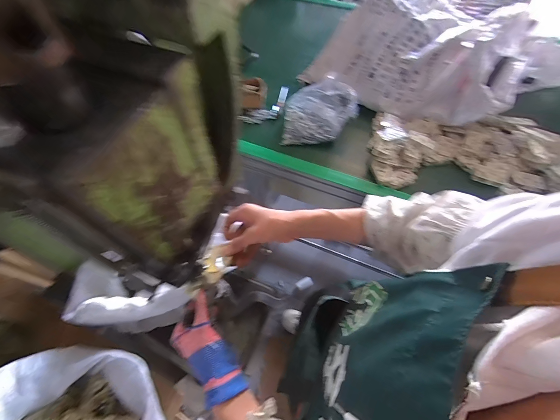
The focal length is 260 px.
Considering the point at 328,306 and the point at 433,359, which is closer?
the point at 433,359

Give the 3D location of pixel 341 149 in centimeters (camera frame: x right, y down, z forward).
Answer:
(20.1, -19.7, 85.6)

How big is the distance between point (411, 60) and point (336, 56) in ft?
0.824

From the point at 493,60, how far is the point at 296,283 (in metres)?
1.171

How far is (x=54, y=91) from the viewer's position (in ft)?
0.416

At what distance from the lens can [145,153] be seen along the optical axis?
0.528ft

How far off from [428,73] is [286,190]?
2.045 feet

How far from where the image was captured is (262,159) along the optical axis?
808mm

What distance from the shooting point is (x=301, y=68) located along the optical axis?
48.14 inches

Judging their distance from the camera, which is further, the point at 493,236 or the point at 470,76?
the point at 470,76

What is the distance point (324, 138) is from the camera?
81.5 centimetres

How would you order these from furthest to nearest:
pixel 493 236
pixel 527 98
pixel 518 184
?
pixel 527 98 > pixel 518 184 > pixel 493 236

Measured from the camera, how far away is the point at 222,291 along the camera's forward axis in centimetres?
47.5

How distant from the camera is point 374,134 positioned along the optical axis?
834mm

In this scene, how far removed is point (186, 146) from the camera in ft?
0.648

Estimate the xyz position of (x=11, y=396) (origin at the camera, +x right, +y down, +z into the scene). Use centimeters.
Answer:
(-40.0, 27.8, 39.3)

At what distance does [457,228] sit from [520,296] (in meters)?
0.141

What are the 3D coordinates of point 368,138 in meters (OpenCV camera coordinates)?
(0.282, -0.226, 0.835)

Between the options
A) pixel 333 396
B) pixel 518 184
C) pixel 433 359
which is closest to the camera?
pixel 433 359

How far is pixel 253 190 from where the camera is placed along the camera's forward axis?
108.0cm

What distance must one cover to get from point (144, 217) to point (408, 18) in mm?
1116

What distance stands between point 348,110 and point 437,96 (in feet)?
0.964

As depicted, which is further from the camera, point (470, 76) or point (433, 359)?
point (470, 76)
